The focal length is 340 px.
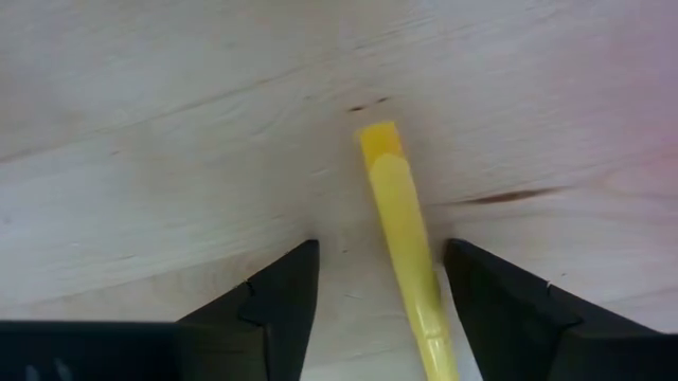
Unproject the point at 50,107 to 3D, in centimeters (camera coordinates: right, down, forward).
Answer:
(-8.6, -2.5, 10.0)

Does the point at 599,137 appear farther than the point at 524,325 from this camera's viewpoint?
Yes

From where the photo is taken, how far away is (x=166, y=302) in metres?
0.111

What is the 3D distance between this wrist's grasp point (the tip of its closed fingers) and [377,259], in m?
0.002

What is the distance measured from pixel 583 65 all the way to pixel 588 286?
0.069 m

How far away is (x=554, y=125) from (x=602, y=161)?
0.063 ft

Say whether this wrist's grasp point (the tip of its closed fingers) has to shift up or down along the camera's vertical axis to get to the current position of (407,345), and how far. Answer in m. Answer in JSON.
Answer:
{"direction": "down", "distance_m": 0.031}

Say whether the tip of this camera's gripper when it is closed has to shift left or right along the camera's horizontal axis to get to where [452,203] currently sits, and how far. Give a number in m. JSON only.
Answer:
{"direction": "right", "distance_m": 0.024}

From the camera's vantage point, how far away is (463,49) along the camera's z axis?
0.317 feet

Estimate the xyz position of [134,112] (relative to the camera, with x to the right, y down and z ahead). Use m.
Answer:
(-0.061, -0.024, 0.100)

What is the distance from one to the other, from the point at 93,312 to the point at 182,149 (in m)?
0.064

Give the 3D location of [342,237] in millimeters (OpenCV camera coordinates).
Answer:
(0, 14, 107)

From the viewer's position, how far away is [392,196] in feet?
0.328

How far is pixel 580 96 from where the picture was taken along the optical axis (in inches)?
3.91

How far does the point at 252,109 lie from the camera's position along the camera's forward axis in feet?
0.328

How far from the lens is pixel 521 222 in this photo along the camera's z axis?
10.7cm

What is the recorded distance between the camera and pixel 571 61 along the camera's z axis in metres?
0.097

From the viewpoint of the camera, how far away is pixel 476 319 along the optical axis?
8.2 centimetres

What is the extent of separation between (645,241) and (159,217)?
0.504 feet

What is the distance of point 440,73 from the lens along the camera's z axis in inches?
3.86

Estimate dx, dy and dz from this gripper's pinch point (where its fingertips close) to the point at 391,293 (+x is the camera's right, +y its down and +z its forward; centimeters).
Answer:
(0.6, 1.3, 0.1)

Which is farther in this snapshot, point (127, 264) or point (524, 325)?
point (127, 264)

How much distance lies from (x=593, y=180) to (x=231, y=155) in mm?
111

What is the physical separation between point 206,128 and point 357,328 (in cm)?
7.9
